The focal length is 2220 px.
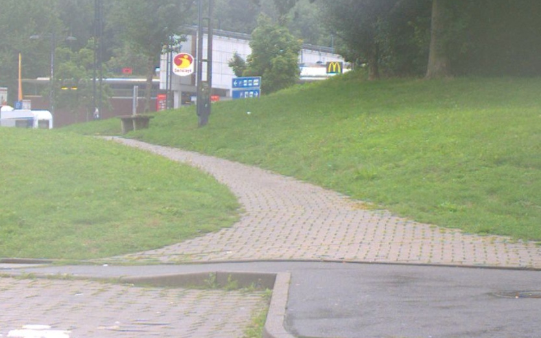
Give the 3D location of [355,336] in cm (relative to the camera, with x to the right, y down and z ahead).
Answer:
(56, 108, 1457)

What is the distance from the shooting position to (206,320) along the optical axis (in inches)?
665

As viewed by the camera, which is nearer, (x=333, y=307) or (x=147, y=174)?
(x=333, y=307)

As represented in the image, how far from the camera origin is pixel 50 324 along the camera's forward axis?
16569mm

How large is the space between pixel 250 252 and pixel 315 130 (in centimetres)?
1712

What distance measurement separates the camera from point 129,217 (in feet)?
81.8

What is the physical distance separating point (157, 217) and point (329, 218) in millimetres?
1949

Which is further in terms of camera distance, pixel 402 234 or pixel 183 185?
pixel 183 185

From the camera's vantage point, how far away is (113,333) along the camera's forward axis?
52.5ft

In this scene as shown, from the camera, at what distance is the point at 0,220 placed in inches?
991

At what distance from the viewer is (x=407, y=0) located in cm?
5093

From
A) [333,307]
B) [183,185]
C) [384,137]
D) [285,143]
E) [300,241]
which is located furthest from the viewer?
[285,143]

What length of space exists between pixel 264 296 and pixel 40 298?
1884mm

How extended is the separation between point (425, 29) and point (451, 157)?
20.5 m

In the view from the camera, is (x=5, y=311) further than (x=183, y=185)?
No

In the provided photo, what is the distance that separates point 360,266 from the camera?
19.7m

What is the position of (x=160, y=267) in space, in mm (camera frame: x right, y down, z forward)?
(-1044, 926, 21049)

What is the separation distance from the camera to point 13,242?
23990mm

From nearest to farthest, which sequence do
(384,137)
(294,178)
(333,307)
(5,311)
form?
(333,307)
(5,311)
(294,178)
(384,137)

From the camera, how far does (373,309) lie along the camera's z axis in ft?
52.4

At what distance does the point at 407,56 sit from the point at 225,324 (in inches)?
1348

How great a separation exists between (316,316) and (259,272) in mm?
3881

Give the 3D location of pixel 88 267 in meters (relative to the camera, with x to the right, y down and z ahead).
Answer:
(-1.73, 0.93, 21.15)
